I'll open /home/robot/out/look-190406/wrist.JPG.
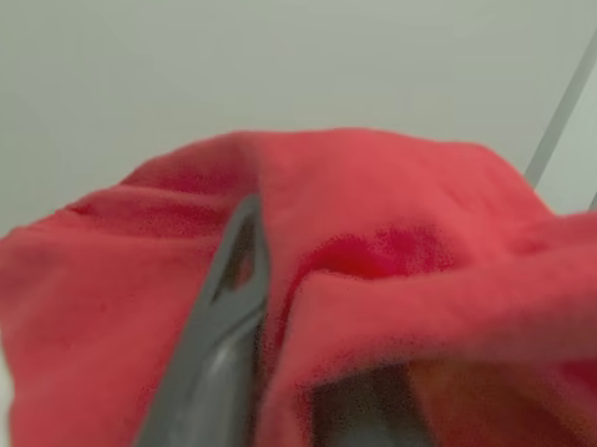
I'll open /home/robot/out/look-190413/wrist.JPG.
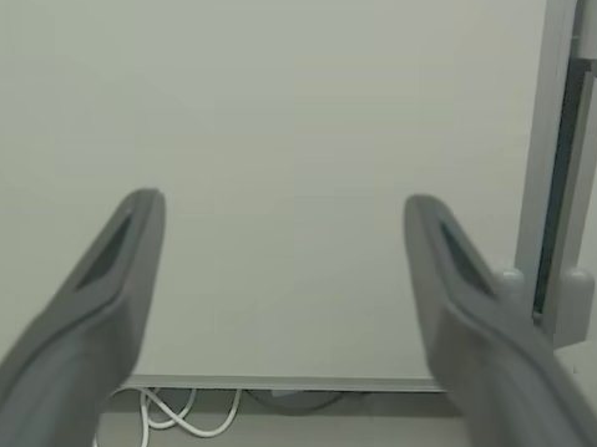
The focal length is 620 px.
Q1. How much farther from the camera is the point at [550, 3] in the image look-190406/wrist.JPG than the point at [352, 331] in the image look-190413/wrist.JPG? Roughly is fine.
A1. 190 millimetres.

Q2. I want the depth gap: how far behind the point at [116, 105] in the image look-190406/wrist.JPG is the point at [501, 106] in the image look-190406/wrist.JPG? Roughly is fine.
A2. 419 millimetres.

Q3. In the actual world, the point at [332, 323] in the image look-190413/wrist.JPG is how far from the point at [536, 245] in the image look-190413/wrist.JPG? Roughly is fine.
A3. 259 millimetres.

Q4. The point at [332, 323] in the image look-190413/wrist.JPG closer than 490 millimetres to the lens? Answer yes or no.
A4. No.

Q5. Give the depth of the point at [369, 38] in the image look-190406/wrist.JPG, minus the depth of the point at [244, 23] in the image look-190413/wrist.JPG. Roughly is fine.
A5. 135 millimetres.

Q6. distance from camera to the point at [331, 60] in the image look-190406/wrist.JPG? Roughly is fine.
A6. 722 millimetres.

